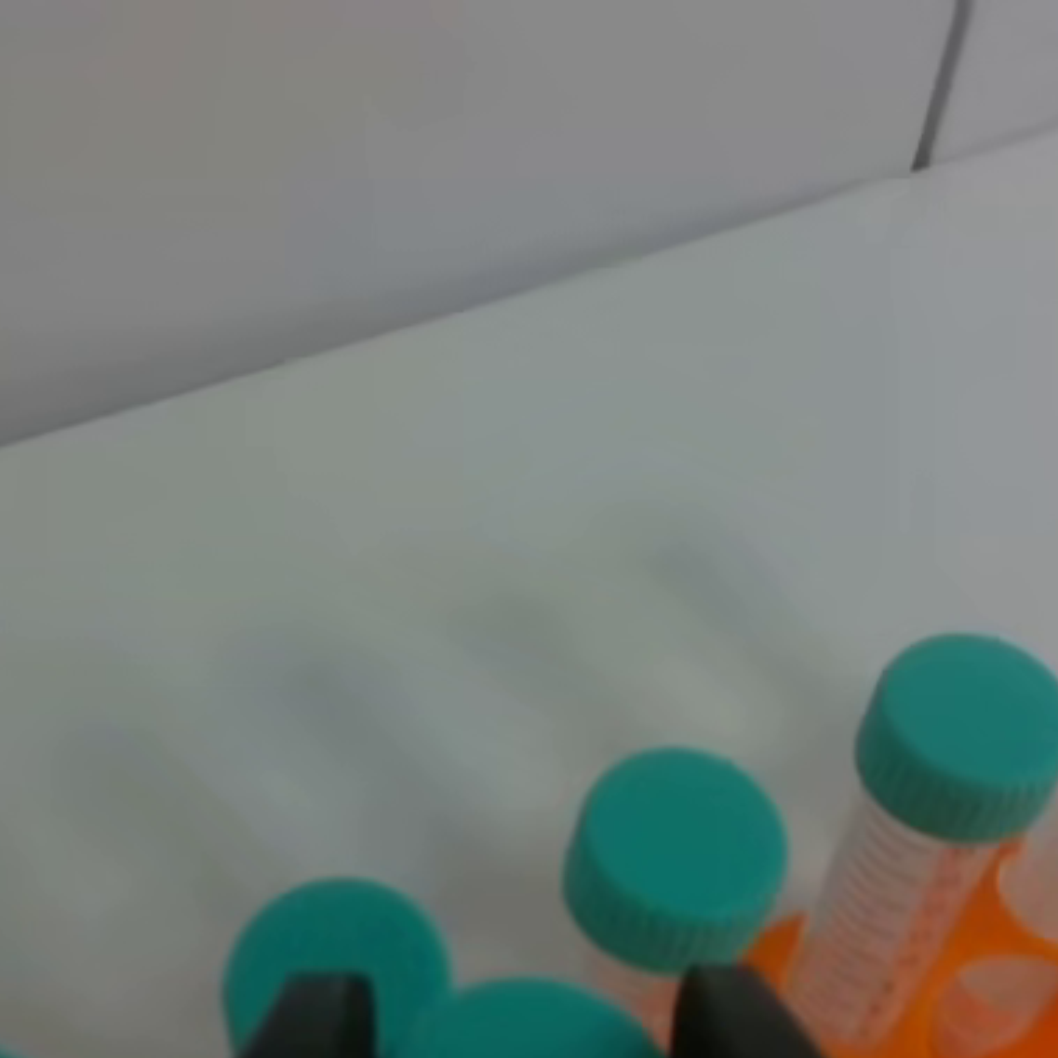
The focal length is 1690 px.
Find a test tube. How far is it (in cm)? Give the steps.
Pixel: (676, 850)
Endpoints: (582, 807), (747, 944)
Span in pixels = √((747 - 582)² + (944 - 807)²) = 214 px
Actual span ≈ 2.0 cm
Distance = focal length × actual span / span in pixels = 1690 × 2.0 / 214 = 15.8 cm
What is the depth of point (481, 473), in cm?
36.5
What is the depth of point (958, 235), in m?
0.428
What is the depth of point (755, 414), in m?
0.382
